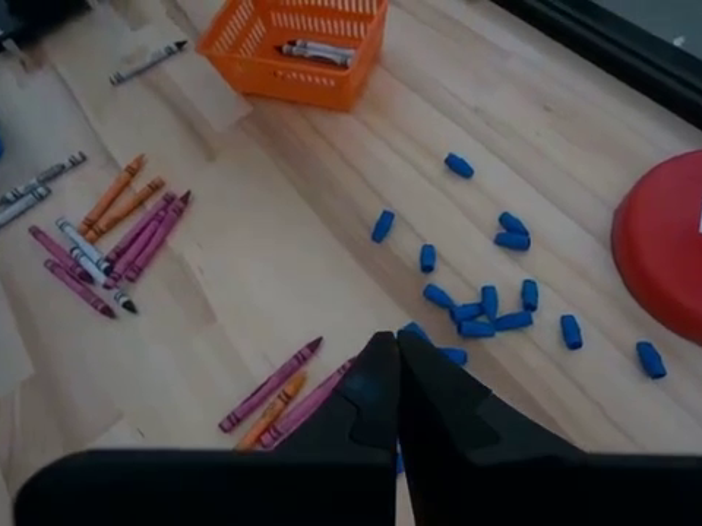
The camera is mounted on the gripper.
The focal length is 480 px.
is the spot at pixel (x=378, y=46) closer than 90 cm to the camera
yep
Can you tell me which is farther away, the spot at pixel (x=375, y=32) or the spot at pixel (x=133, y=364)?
the spot at pixel (x=375, y=32)
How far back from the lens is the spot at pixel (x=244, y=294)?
~36.8 cm
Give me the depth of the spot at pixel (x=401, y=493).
~29.1 cm
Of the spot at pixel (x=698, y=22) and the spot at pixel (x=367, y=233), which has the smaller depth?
the spot at pixel (x=367, y=233)
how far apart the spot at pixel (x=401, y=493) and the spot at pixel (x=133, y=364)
~21.5 cm
